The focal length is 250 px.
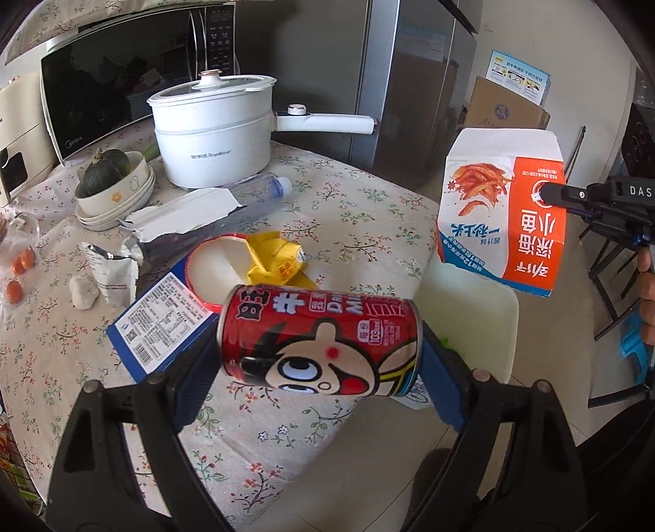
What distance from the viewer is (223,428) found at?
171 millimetres

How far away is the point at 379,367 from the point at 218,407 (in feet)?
0.56

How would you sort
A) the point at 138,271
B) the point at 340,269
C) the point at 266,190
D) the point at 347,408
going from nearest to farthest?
the point at 347,408 < the point at 138,271 < the point at 340,269 < the point at 266,190

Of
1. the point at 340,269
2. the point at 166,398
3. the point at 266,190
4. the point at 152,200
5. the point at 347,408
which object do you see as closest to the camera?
the point at 166,398

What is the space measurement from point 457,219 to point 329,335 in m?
0.17

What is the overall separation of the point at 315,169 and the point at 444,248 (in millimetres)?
330

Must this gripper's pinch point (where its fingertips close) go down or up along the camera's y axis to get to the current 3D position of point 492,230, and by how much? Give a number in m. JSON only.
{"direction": "up", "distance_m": 0.058}

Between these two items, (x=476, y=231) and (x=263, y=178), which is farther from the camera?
(x=263, y=178)

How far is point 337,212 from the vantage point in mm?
382

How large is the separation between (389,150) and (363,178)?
21.3 centimetres

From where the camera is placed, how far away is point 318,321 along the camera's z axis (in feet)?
0.33

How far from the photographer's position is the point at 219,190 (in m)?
0.29

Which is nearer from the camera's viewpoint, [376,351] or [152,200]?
[376,351]

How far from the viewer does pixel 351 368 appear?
0.09 metres

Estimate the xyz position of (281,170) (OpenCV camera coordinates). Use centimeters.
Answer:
(-6.8, -16.9, 46.4)

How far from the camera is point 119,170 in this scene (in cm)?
30.0

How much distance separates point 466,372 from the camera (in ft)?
0.23

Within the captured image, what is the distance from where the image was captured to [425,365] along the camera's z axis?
0.09 m

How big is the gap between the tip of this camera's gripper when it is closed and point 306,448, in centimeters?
13.6

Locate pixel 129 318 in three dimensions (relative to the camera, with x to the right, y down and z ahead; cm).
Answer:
(-19.7, 6.4, 20.5)

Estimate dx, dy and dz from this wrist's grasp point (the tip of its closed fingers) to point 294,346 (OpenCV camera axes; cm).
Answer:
(-0.8, 0.0, -3.5)

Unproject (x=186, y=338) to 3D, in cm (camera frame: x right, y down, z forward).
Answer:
(-12.1, 7.5, 20.2)

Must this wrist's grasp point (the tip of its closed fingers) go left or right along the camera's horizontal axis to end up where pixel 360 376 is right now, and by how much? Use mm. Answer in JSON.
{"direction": "right", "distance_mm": 18}

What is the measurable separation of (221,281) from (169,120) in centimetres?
26.9

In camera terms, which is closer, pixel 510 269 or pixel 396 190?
pixel 510 269

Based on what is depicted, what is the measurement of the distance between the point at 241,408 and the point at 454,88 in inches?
45.48

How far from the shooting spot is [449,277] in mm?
434
